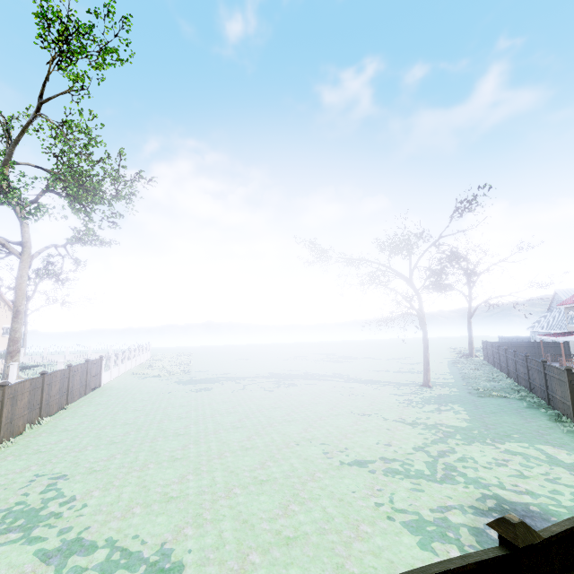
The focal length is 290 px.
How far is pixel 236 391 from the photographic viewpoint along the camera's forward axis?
21156 millimetres

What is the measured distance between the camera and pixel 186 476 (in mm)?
8984

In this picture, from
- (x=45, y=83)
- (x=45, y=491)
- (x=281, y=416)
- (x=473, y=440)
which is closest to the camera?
(x=45, y=491)

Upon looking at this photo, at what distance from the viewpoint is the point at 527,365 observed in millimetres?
18562

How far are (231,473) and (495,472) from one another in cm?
819

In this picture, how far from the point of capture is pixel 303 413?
1543 cm

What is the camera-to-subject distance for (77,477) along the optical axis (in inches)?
357

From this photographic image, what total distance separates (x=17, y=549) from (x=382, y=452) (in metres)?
10.2

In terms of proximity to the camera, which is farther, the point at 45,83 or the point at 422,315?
the point at 45,83

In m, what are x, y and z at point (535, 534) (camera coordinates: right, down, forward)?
(2.40, 2.39, 2.77)

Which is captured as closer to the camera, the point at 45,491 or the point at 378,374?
the point at 45,491

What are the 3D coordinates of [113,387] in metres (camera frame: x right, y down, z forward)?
(-14.49, 8.35, 23.97)

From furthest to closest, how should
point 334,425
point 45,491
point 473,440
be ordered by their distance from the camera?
point 334,425 > point 473,440 > point 45,491

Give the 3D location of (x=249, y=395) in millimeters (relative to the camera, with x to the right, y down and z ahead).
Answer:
(-2545, 7451, 19625)

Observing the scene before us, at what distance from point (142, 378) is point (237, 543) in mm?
26605

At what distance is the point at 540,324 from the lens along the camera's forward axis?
45.9m

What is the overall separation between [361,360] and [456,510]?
116 feet

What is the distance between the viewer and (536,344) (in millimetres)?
34281

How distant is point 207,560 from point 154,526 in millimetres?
1827

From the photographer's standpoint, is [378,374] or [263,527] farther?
[378,374]

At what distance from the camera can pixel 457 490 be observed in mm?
7934

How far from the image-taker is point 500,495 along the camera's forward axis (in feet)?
25.1

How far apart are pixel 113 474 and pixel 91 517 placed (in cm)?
222
